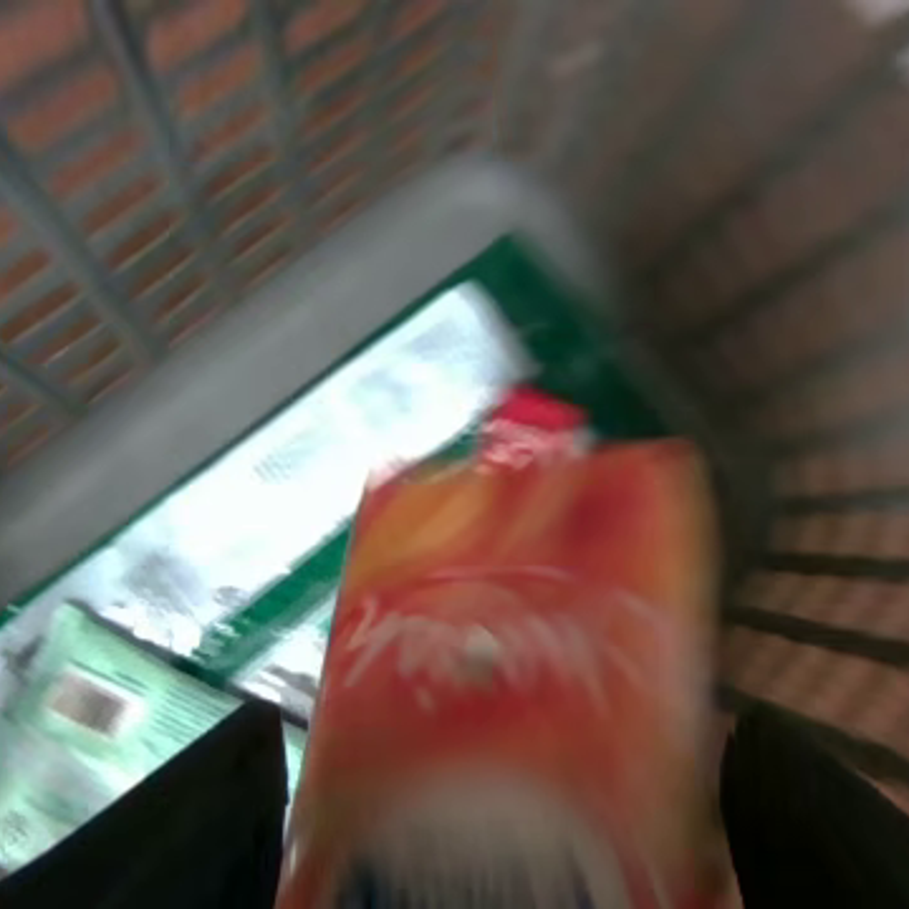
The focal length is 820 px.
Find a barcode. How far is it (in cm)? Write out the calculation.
Location: (79, 698)
Opposite edges: (55, 688), (121, 720)
Size in pixels = √((121 - 55)² + (720 - 688)²) = 73 px
True size ≈ 2.5 cm
Distance = focal length · true size / size in pixels = 820 · 2.5 / 73 = 28.1 cm
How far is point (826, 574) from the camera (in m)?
0.310
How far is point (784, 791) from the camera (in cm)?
7.6
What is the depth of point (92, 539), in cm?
31.0
